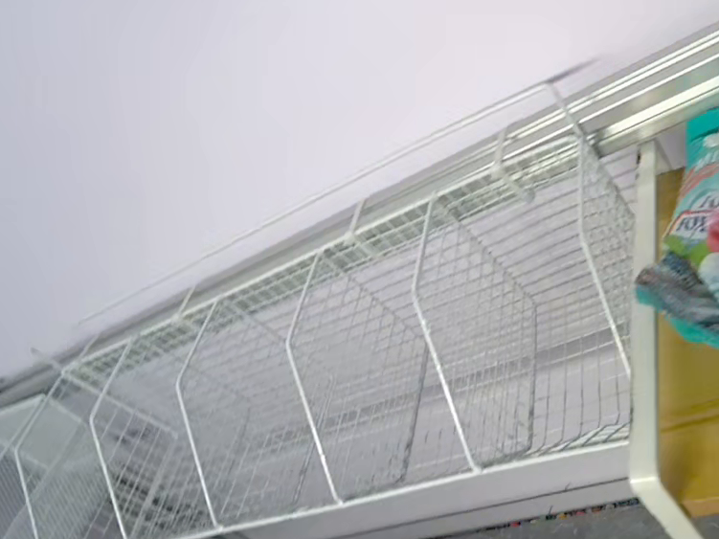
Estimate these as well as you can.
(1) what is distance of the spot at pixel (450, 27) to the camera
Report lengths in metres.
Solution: About 0.376 metres.
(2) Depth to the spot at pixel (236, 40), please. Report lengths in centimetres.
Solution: About 43.7 centimetres.
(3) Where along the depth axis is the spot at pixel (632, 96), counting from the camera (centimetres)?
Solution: About 33.0 centimetres.
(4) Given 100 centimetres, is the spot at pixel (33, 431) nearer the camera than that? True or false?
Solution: True.
